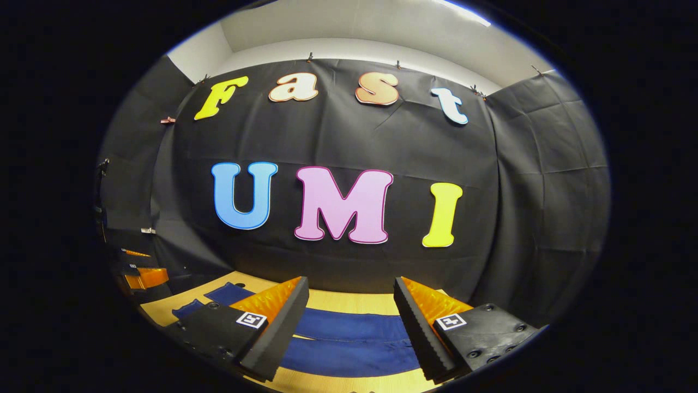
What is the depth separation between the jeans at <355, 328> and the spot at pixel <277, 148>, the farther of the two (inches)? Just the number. 8.5
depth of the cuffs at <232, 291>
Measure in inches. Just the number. 20.5
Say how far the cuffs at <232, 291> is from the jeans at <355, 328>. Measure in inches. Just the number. 20.8
